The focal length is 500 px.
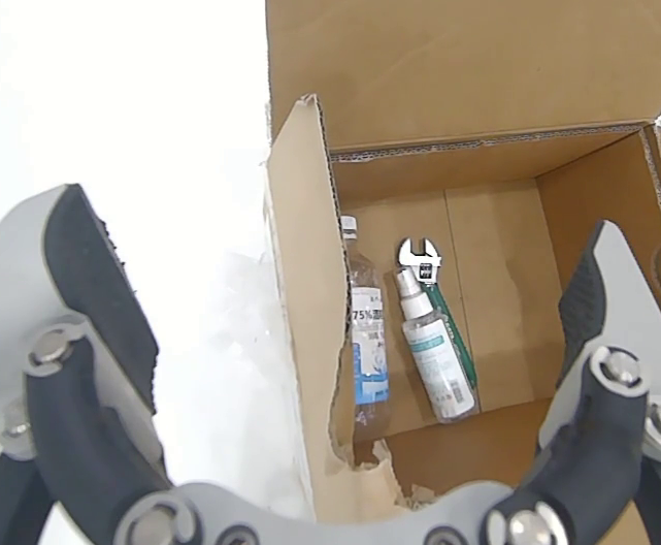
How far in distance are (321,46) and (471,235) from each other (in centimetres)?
29.8

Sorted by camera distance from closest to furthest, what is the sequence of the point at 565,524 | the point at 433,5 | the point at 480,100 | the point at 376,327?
the point at 565,524 → the point at 433,5 → the point at 480,100 → the point at 376,327

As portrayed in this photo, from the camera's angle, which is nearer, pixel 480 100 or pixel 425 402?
pixel 480 100

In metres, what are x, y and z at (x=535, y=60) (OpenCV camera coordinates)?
(0.131, -0.134, 0.293)

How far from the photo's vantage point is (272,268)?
46.8 centimetres

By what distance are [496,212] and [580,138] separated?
0.15 m

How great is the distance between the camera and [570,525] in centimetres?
6.6

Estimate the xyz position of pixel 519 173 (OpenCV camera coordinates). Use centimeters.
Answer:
(18.5, -9.5, 46.7)

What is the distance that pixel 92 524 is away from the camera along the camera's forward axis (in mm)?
71

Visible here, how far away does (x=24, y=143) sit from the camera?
43.3 centimetres

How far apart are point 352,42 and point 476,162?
0.18m

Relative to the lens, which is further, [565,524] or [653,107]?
[653,107]

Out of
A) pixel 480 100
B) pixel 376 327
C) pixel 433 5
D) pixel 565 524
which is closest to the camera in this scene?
pixel 565 524

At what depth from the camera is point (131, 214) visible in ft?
1.47

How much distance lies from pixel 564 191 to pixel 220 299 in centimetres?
35.0

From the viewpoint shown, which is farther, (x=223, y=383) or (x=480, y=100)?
(x=223, y=383)

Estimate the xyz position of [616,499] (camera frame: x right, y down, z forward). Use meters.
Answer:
(0.040, 0.032, 0.070)

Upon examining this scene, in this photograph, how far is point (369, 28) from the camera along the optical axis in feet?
0.83

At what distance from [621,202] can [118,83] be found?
1.545 feet

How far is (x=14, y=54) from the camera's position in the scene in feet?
1.43

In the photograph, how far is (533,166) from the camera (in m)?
0.45

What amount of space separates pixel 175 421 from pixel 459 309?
0.920 ft

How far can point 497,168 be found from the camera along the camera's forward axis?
0.43 m
